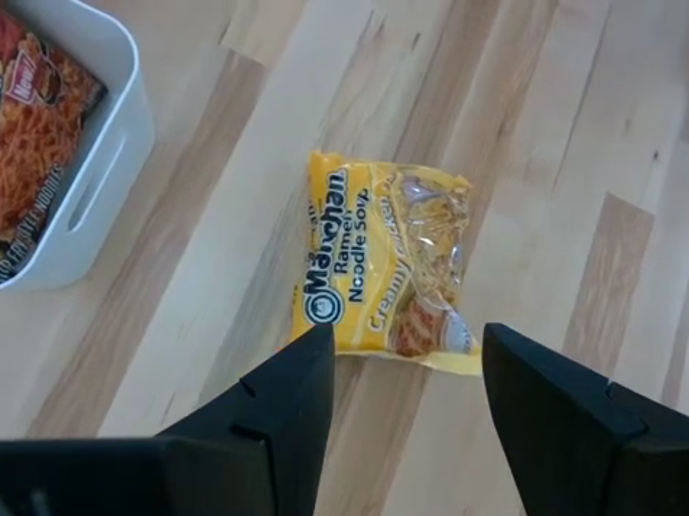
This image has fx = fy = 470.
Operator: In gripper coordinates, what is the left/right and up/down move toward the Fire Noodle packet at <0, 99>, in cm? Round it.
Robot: Left 18 cm / up 5 cm.
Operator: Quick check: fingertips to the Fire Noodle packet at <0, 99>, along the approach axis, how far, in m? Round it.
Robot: 0.13 m.
